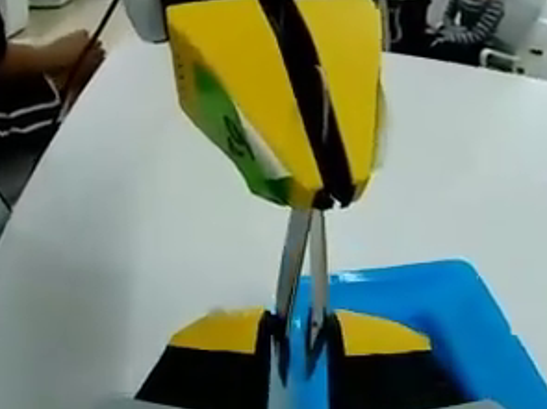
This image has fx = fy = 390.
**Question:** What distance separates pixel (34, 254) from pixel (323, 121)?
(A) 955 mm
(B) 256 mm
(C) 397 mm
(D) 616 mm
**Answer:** B

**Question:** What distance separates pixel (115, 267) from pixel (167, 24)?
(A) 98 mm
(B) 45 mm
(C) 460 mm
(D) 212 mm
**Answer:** D

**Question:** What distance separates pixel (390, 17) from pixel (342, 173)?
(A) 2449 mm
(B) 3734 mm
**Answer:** A

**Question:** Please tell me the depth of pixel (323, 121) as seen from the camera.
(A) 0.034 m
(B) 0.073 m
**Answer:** B

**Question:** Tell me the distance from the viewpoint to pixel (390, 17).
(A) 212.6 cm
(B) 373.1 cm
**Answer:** A

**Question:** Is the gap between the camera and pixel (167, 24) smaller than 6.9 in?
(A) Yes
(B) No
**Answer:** A

